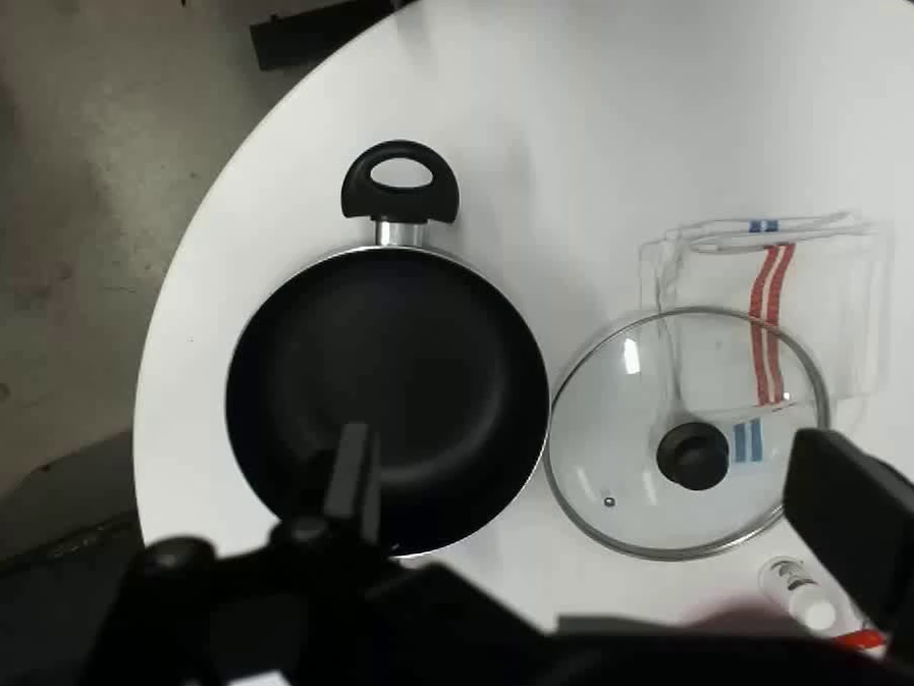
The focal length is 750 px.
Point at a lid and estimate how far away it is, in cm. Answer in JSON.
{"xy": [689, 396], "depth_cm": 63.9}
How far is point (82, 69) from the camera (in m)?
1.342
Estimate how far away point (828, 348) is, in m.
0.633
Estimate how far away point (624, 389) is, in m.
0.677
